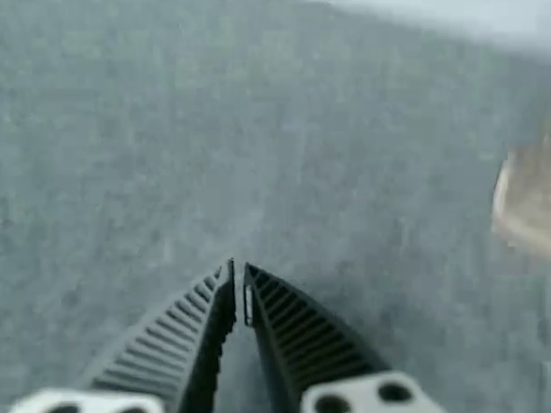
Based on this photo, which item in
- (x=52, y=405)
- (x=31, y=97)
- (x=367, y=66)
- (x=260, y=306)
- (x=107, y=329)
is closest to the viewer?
(x=52, y=405)

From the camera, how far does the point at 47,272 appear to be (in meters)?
0.182

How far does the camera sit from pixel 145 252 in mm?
194

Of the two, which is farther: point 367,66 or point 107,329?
point 367,66

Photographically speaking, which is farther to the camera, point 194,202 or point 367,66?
point 367,66

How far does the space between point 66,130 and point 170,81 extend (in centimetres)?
7.1

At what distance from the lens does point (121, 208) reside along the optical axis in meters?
0.205

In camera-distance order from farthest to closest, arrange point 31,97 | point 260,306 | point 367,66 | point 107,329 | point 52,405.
point 367,66 > point 31,97 > point 107,329 > point 260,306 > point 52,405

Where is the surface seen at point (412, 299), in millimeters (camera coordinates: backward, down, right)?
(-201, 46, 68)

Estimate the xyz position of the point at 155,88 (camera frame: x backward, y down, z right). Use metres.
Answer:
(-0.254, -0.074, -0.075)

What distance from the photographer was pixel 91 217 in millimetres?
200

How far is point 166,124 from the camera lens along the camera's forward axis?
9.42 inches

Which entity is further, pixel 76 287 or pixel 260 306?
pixel 76 287

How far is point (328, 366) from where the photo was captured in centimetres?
8.5

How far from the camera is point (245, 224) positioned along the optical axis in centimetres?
20.9

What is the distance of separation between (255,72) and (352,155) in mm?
92

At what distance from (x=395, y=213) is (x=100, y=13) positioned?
0.243 meters

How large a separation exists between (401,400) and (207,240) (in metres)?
0.139

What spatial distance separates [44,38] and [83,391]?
26.1cm

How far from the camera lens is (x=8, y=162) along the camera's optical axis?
0.685 feet

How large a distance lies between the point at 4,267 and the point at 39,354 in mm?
45

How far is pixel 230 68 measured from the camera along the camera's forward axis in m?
0.278

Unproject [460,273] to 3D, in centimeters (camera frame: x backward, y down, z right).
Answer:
(-21.3, 3.5, 9.7)
